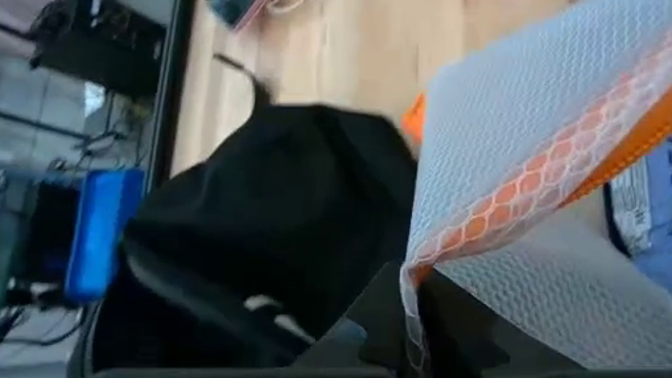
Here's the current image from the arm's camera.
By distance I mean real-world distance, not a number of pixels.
est. distance the spot at (x=160, y=294) to the spot at (x=46, y=192) - 230.5 cm
more distant of the spot at (x=555, y=3) / the spot at (x=46, y=192) - The spot at (x=46, y=192)
point-to-point distance the spot at (x=555, y=3)–the spot at (x=355, y=135) - 13.7 cm
depth gap the spot at (x=71, y=309) vs the spot at (x=160, y=294) - 254.8 cm
measured distance the spot at (x=262, y=183) to the spot at (x=252, y=139) - 2.9 cm
